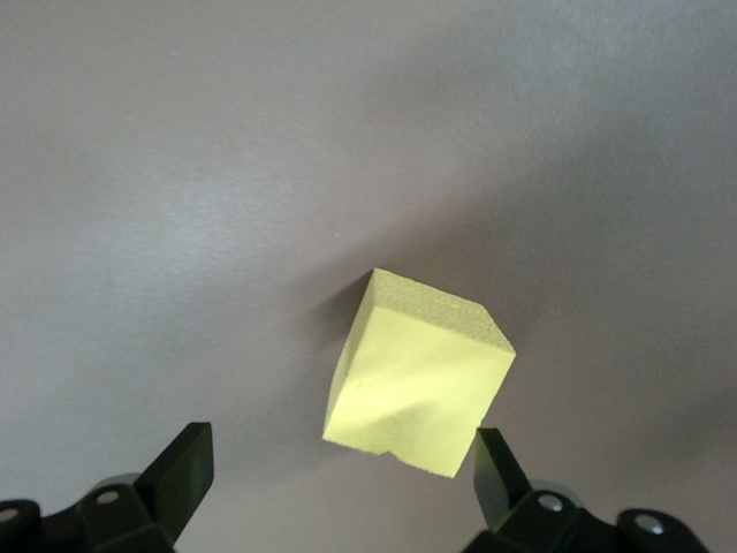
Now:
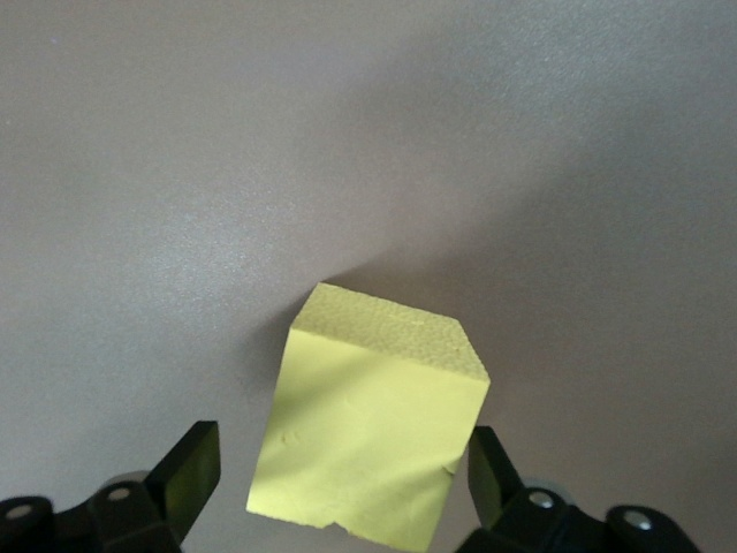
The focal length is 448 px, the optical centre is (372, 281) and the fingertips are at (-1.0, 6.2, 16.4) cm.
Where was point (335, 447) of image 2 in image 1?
[395, 395]
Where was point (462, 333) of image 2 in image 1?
[488, 316]
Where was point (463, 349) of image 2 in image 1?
[492, 329]
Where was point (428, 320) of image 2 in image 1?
[462, 304]
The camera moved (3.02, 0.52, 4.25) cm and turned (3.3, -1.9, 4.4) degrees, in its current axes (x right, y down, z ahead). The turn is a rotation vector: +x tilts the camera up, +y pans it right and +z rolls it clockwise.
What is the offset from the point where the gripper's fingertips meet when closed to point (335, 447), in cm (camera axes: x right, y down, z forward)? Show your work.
Match in image 1: (395, 395)
Lens distortion: small
With the camera's turn undone = (395, 395) rotated by (-3.3, 1.9, -4.4) degrees = (420, 420)
Parallax in x = 420 - 335 = 85 px
Pixels from centre = 420 - 372 = 48 px
Depth = (focal length · move right - pixels from centre · move ahead) / parallax = (448 · 3.02 - 48 · 4.25) / 85 = (1352.96 - 204) / 85 = 1148.96 / 85 = 13.5 cm
Right of the camera = (x - centre x) · depth / focal length = (335 - 372) · 13.5 / 448 = -1.1 cm
Down from the camera = (y - centre y) · depth / focal length = (447 - 281) · 13.5 / 448 = 5.0 cm
From the fingertips = (right, down, depth) - fingertips = (-1.1, 5.0, 13.5) - (-1.0, 6.2, 16.4) = (-0.1, -1.2, -2.9) cm
Between the fingers? maybe
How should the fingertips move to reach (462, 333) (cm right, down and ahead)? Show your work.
Match in image 1: (488, 316)
Lens distortion: small
With the camera's turn undone = (488, 316) rotated by (-3.3, 1.9, -4.4) degrees = (508, 333)
Parallax in x = 508 - 462 = 46 px
Pixels from centre = 508 - 372 = 136 px
Depth = (focal length · move right - pixels from centre · move ahead) / parallax = (448 · 3.02 - 136 · 4.25) / 46 = (1352.96 - 578) / 46 = 774.96 / 46 = 16.8 cm
Right of the camera = (x - centre x) · depth / focal length = (462 - 372) · 16.8 / 448 = 3.4 cm
Down from the camera = (y - centre y) · depth / focal length = (333 - 281) · 16.8 / 448 = 1.9 cm
From the fingertips = (right, down, depth) - fingertips = (3.4, 1.9, 16.8) - (-1.0, 6.2, 16.4) = (4.4, -4.3, 0.4) cm
Between the fingers? no
